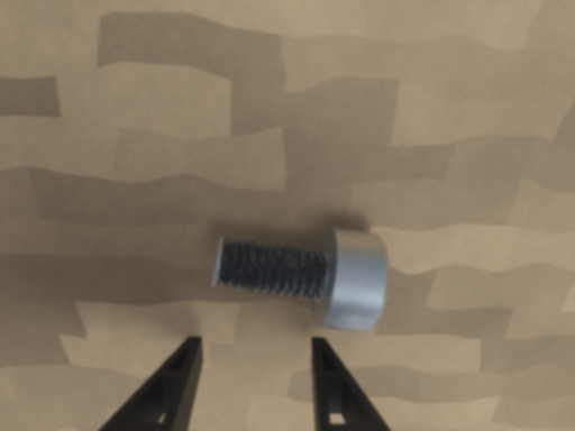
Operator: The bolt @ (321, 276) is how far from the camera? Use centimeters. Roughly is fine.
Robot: 16
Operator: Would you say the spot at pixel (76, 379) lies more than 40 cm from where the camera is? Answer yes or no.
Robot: No.
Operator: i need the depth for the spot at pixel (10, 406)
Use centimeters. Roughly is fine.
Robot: 19
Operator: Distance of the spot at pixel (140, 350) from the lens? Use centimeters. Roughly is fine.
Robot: 19
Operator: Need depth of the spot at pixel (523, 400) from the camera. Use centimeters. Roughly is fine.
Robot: 21
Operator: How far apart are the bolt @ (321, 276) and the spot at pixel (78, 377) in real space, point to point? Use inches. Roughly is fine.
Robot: 4
